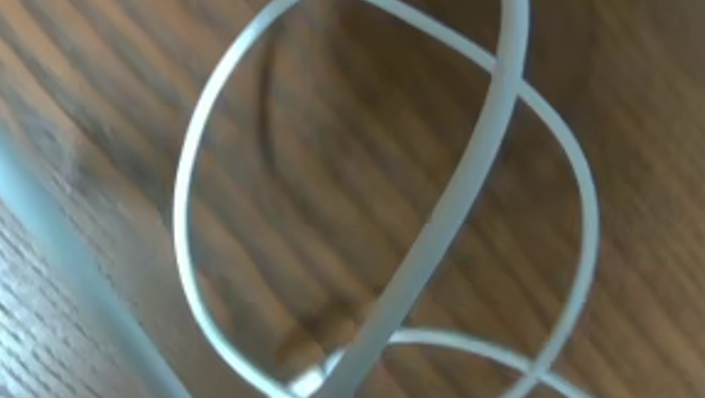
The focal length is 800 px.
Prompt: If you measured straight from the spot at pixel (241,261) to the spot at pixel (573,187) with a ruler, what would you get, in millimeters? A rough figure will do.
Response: 97 millimeters

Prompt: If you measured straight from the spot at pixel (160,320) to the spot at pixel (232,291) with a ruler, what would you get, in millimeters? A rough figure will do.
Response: 21 millimeters

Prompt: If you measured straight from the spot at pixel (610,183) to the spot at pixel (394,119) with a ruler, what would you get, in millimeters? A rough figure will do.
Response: 67 millimeters

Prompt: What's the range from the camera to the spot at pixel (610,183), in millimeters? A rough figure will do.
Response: 238 millimeters

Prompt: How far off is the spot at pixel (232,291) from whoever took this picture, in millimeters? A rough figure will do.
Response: 220 millimeters

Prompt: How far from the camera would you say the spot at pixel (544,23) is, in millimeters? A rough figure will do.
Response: 226 millimeters

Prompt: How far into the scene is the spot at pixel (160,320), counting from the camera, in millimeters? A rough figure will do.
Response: 217 millimeters

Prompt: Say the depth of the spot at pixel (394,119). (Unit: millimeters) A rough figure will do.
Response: 221 millimeters

